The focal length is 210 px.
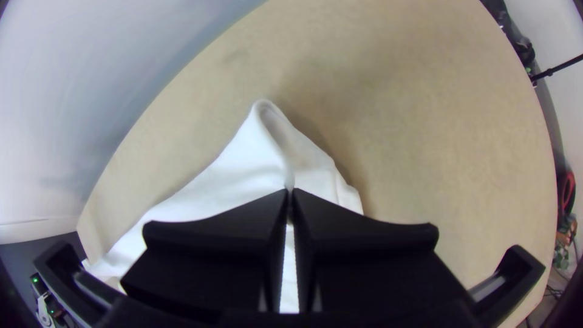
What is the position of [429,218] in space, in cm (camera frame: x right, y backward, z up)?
(13.1, -15.7, -7.6)

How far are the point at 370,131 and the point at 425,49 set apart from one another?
10.3 centimetres

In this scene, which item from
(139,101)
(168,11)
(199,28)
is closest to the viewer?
(168,11)

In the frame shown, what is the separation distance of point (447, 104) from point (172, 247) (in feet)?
0.715

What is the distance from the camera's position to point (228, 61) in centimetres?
21.3

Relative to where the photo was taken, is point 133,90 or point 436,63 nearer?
point 436,63

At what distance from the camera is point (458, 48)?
150mm

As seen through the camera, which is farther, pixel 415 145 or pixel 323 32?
pixel 323 32

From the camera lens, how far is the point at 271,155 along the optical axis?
7.22 inches

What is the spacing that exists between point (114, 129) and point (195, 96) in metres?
0.362

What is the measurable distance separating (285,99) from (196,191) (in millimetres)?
143

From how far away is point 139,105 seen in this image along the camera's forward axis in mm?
381

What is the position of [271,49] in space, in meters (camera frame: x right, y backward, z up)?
(-0.022, -0.200, 0.092)

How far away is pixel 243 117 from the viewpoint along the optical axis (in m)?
0.206

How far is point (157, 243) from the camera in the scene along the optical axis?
0.036m

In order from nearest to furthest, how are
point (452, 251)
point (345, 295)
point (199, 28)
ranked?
point (345, 295)
point (452, 251)
point (199, 28)

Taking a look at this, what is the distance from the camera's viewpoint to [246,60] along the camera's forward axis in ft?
0.680

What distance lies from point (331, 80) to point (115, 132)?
527mm

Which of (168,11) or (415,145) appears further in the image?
(168,11)

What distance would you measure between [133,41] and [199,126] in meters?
0.211

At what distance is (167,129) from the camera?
0.234m

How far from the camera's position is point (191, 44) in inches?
13.09

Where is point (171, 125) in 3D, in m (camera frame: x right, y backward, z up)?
(-0.152, -0.232, 0.018)
